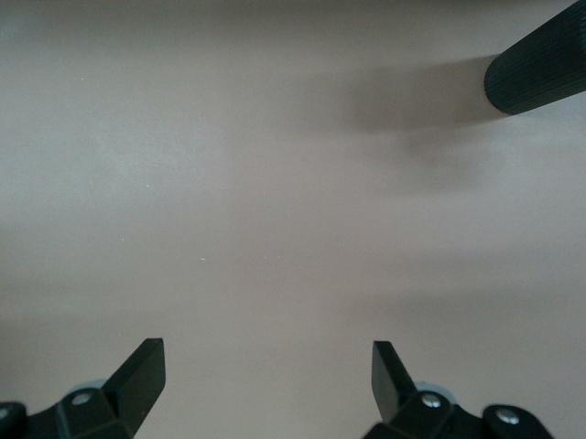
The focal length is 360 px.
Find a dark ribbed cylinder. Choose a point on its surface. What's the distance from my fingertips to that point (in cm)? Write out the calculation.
Where the fingertips would meet: at (271, 349), depth: about 16.4 cm
Dark ribbed cylinder: at (540, 72), depth: about 41.1 cm
Ahead = object depth - fingertip depth = 41.1 - 16.4 = 24.7 cm
Right of the fingertips: about 29.8 cm
Down from the fingertips: about -23.3 cm
Distance = sqrt(ahead^2 + right^2 + down^2) = sqrt(24.7^2 + 29.8^2 + (-23.3)^2) = 45.2 cm
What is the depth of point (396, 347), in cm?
58.0
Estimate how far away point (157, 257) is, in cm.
57.0
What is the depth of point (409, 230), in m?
0.563
